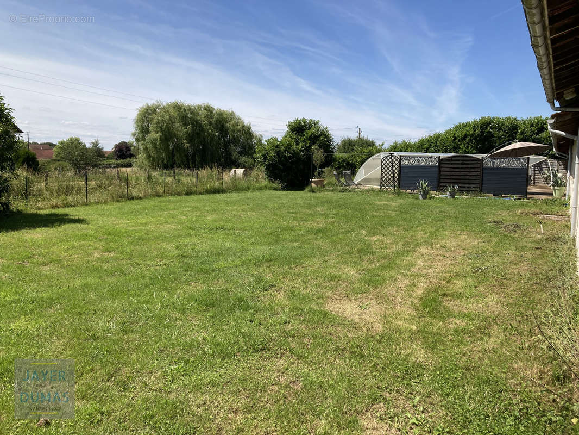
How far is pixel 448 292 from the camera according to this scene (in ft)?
13.1

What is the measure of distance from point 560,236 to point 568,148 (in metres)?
7.26

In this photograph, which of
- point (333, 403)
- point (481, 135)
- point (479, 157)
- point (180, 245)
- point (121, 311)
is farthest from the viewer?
point (481, 135)

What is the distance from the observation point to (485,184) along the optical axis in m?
15.5

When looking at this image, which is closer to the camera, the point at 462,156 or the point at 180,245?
the point at 180,245

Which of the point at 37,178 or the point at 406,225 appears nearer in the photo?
the point at 406,225

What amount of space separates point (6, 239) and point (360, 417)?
7081 mm

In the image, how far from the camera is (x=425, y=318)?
335 cm

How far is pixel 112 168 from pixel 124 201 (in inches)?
161

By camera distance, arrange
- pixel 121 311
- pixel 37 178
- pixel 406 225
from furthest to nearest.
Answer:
pixel 37 178
pixel 406 225
pixel 121 311

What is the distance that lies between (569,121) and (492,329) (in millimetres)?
4522

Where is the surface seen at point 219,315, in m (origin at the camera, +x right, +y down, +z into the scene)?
(-0.70, 0.98, 3.38)

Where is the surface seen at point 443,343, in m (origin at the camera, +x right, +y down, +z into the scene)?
(1.32, 1.08, 2.88)

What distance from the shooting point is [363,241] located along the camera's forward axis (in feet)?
21.4

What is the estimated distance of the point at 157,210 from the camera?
34.0ft

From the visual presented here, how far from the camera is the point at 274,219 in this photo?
348 inches

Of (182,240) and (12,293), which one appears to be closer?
(12,293)

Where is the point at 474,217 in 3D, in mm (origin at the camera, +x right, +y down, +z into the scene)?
(4970, 7, 9062)

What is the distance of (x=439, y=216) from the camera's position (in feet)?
30.8

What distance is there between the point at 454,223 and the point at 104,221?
8666 millimetres

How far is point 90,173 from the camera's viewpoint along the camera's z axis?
527 inches

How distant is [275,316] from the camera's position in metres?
3.38

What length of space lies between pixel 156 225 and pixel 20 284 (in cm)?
397
